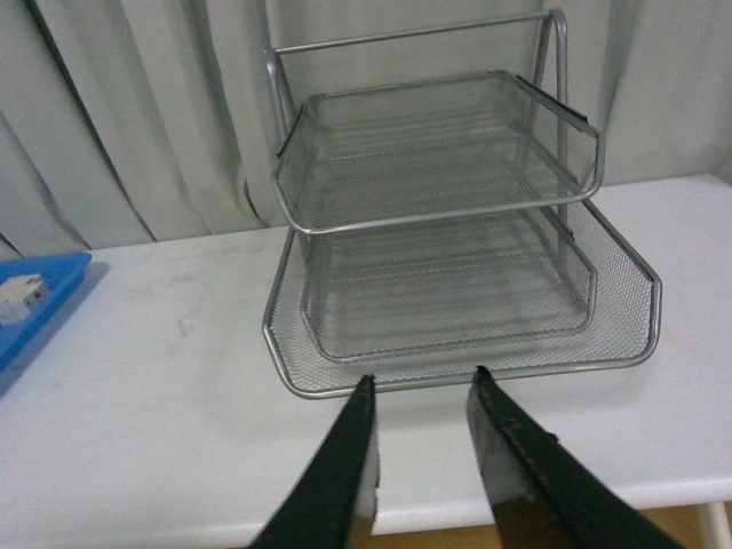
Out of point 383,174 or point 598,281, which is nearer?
point 598,281

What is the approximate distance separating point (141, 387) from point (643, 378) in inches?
19.12

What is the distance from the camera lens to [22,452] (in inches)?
16.53

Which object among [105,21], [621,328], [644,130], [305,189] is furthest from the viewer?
[644,130]

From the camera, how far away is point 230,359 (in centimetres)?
48.9

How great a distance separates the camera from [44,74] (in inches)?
21.47

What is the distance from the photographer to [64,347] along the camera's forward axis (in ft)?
1.774

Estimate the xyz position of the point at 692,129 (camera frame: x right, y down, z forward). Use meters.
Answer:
(0.445, -0.205, 0.616)

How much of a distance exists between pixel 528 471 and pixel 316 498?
1.28 inches

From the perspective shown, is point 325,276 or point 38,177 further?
point 38,177

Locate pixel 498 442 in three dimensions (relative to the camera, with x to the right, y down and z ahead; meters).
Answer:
(0.023, 0.029, 0.080)

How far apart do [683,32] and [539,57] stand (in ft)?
0.604

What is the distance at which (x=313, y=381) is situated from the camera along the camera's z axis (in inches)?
11.87

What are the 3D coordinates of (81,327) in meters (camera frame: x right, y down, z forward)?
(-0.358, 0.060, 0.569)

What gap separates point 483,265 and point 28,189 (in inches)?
25.45

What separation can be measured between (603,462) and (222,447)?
1.016 feet

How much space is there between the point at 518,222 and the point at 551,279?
5.39 inches

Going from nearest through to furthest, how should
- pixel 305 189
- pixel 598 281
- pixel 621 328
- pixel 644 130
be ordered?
pixel 621 328 < pixel 598 281 < pixel 305 189 < pixel 644 130

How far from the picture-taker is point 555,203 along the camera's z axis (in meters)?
0.350

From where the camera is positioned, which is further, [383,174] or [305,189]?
[383,174]

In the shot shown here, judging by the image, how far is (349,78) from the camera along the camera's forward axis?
0.598m

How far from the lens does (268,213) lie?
2.266 ft

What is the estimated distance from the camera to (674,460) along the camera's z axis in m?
0.335
